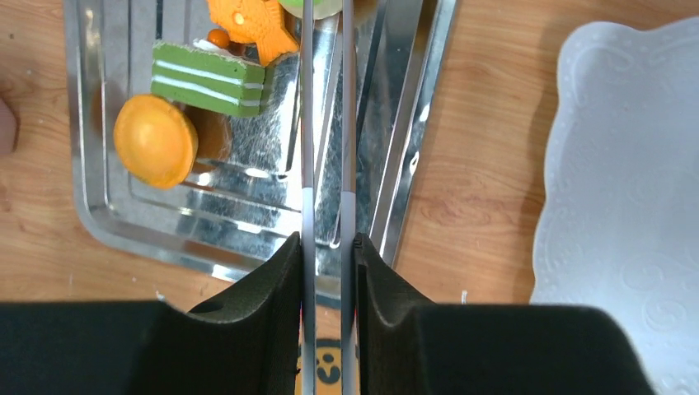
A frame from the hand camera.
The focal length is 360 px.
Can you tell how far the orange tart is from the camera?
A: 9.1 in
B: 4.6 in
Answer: A: 9.1 in
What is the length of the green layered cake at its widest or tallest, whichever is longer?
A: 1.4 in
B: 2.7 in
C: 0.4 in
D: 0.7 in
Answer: B: 2.7 in
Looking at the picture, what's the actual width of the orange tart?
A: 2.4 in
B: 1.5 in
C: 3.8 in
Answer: A: 2.4 in
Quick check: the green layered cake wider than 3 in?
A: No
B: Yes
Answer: A: No
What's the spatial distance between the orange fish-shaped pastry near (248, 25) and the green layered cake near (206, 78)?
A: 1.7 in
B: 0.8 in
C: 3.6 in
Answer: A: 1.7 in
